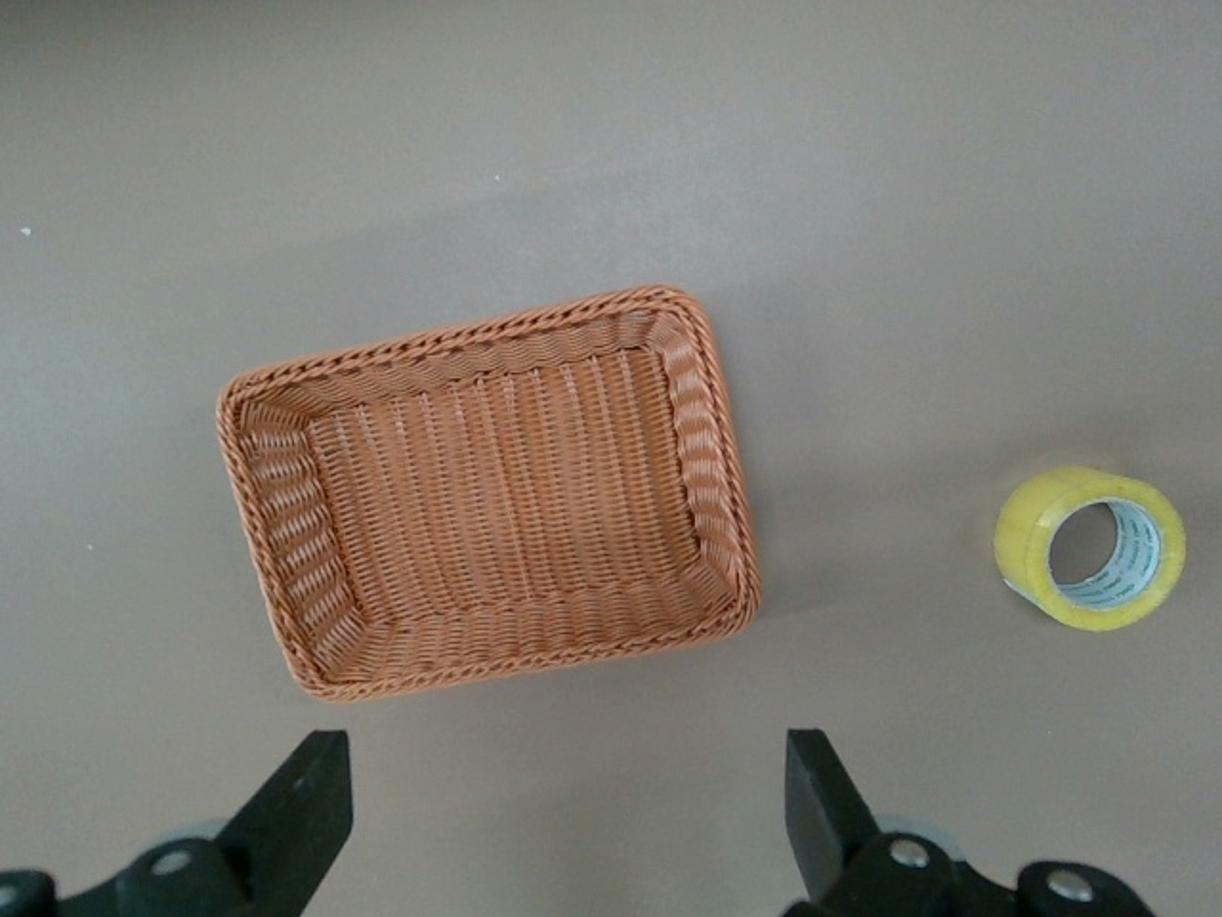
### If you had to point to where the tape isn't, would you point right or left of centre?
Left.

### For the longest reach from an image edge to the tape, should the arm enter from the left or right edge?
Left.

